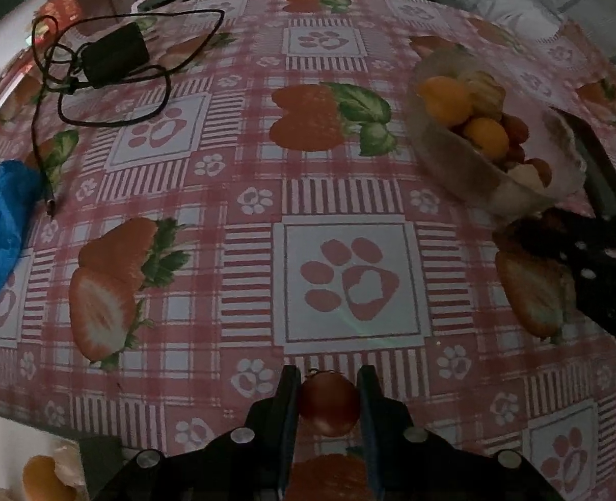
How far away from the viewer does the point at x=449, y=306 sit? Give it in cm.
14.6
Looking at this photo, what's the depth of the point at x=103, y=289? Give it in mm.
148
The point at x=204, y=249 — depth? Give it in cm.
15.7
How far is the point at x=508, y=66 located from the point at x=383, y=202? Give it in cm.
28.9
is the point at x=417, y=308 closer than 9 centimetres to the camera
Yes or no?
no
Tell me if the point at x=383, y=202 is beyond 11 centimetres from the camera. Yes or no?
yes
